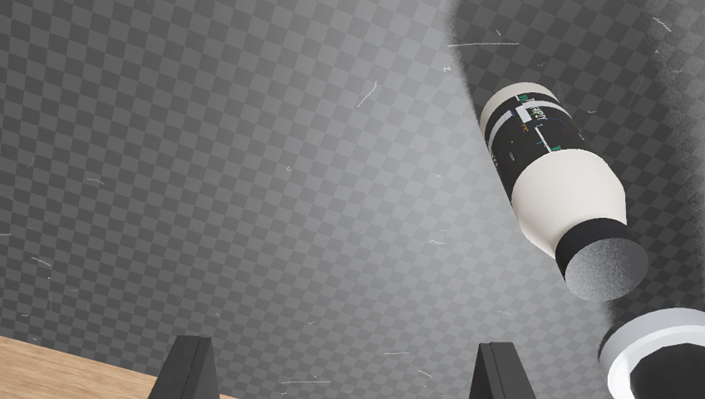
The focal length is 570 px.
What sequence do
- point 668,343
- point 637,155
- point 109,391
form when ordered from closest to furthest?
point 637,155, point 668,343, point 109,391

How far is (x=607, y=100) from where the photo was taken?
321 millimetres

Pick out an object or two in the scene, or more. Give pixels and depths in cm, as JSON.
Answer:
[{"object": "bottle", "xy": [563, 192], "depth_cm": 23.0}]

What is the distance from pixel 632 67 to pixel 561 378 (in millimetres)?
246

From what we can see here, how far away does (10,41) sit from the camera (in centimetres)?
30.8

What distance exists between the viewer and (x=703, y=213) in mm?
360

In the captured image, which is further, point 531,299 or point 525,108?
point 531,299

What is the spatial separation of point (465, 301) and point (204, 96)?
0.725 feet

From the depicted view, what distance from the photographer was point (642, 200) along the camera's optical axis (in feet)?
1.17

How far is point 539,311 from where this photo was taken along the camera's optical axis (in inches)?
15.93

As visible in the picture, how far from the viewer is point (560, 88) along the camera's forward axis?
0.32 m

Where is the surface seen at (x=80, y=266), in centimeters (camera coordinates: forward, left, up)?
(38.8, 18.4, -4.5)

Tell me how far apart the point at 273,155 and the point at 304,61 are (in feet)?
0.20

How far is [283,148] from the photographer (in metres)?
0.34

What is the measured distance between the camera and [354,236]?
1.222 ft

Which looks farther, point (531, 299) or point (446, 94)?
point (531, 299)

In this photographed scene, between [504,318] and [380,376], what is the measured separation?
10.6 cm

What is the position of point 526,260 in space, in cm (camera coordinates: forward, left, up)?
(38.1, -11.6, -4.1)
